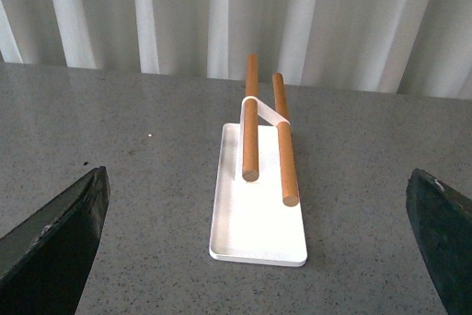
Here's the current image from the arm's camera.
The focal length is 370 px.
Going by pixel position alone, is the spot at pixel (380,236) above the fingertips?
No

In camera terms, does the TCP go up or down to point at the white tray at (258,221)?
Down

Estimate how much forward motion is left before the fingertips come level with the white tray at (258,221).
Roughly 23.5 cm

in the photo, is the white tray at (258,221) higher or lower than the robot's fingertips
Lower

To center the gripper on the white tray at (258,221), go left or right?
Right

